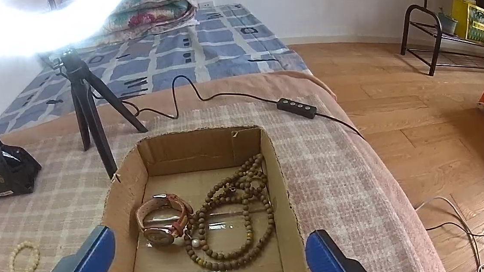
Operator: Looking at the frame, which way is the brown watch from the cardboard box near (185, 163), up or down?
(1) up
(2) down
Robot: (2) down
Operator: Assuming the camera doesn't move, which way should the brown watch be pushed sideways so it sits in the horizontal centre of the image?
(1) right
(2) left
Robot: (1) right
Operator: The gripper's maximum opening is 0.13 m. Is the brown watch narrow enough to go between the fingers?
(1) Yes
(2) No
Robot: (1) Yes
